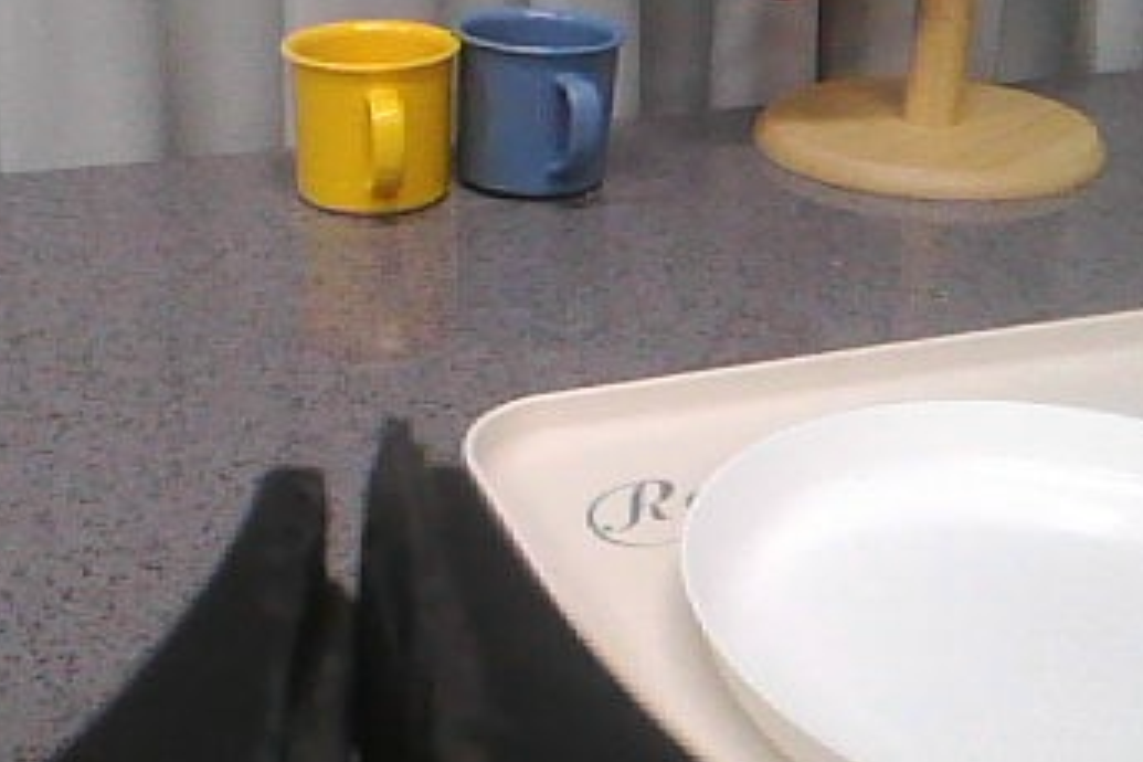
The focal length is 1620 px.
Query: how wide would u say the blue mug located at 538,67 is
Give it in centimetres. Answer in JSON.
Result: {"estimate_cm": 6.7}
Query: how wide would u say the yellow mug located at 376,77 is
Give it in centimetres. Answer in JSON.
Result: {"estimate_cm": 6.7}
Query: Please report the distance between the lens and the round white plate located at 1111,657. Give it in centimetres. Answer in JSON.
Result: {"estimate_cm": 39.1}
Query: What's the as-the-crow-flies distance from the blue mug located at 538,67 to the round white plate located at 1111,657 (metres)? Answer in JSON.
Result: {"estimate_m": 0.355}
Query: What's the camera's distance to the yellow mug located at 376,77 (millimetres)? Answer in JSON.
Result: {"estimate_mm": 664}
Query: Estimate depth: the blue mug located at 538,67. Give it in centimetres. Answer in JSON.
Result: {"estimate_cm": 68.5}
